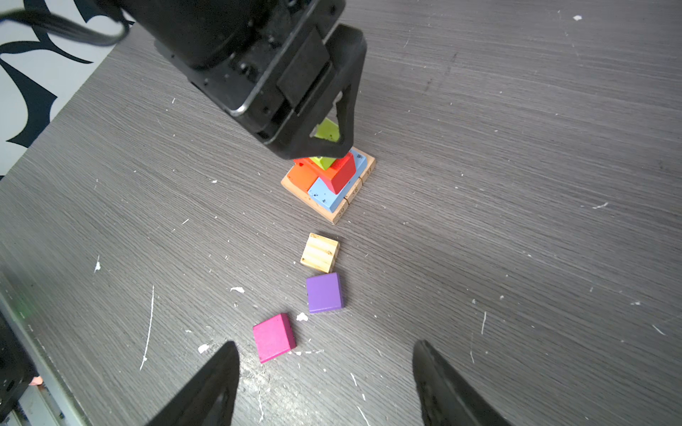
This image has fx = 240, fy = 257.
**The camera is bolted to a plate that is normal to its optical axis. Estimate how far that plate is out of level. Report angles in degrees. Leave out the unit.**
23

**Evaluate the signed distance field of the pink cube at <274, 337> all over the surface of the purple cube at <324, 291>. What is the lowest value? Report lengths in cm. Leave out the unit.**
2.4

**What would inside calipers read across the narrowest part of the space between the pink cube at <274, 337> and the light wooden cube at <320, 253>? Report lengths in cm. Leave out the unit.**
4.5

